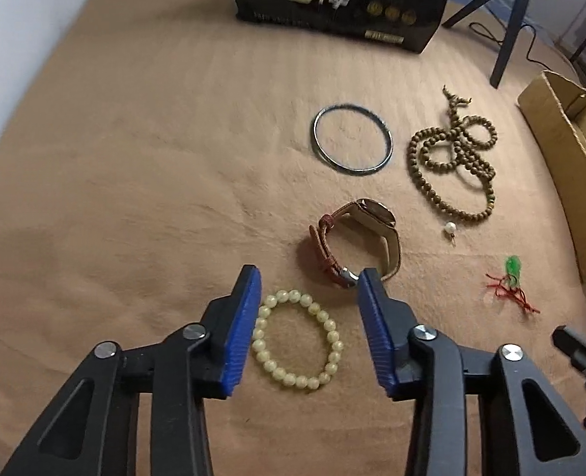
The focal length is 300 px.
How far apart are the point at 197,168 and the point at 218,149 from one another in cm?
2.2

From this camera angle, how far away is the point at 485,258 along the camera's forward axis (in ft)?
0.700

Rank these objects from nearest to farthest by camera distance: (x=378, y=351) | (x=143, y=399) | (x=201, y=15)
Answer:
(x=378, y=351) → (x=143, y=399) → (x=201, y=15)

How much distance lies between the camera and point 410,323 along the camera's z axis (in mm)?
85

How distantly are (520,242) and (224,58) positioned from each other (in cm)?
33.6

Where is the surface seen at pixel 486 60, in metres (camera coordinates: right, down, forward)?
(0.283, -0.250, 0.318)

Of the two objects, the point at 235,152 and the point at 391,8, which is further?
the point at 391,8

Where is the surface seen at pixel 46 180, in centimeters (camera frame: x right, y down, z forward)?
(-21.4, -4.0, 19.5)

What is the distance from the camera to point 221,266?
0.641 feet

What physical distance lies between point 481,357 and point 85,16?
1.726ft

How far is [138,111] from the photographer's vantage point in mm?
225

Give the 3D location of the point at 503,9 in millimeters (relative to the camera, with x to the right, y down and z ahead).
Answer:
(533, -556, 453)

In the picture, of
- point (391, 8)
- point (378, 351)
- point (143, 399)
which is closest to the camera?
point (378, 351)

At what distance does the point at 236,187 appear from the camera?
0.699 feet

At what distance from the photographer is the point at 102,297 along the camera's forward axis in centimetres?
17.8

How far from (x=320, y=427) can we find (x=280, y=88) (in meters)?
0.271

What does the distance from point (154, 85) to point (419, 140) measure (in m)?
0.251

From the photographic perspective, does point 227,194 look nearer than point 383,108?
Yes

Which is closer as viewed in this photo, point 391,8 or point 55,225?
point 55,225

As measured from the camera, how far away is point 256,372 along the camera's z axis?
0.177 meters

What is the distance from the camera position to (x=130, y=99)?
0.228 metres

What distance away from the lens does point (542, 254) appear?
22.0 centimetres

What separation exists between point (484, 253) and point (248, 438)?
8.80 inches
